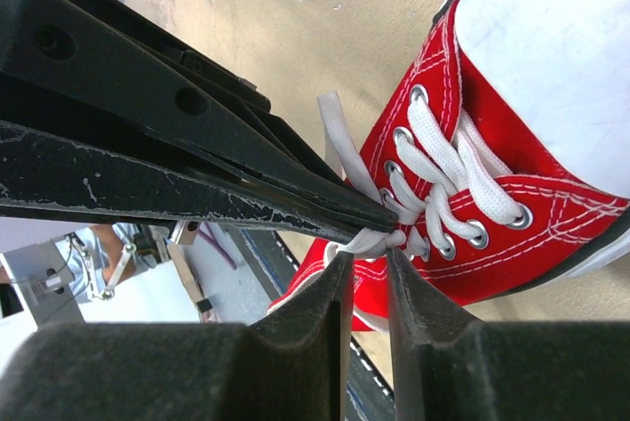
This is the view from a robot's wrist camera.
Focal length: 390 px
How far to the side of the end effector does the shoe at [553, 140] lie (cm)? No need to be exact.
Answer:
right: 4 cm
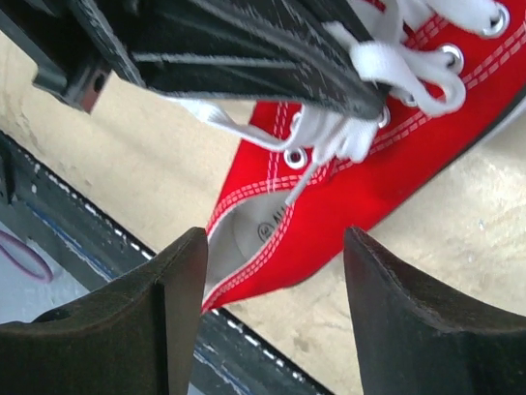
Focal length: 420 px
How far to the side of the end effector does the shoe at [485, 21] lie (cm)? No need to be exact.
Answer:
right: 6 cm
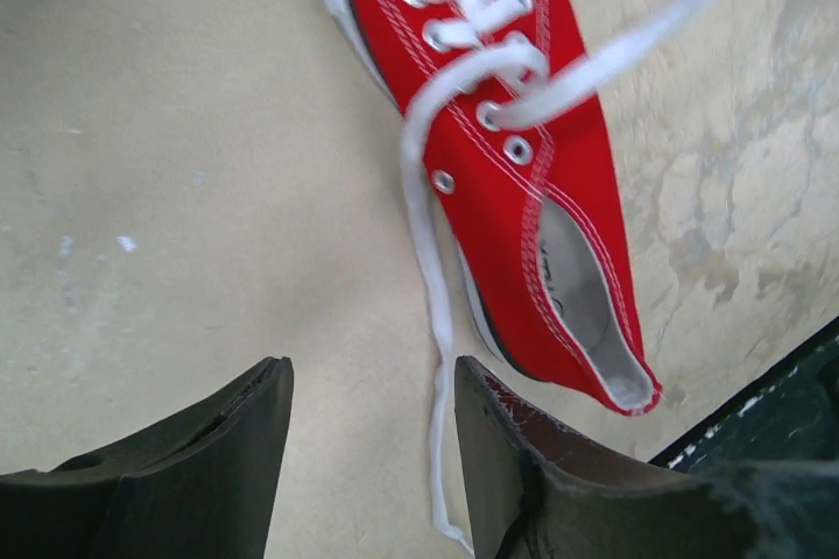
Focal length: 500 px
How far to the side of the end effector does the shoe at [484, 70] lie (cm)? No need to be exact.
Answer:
right: 4 cm
